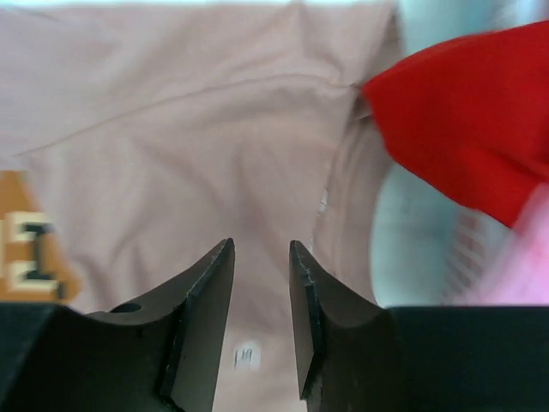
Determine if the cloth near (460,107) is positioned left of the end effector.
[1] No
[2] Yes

[1] No

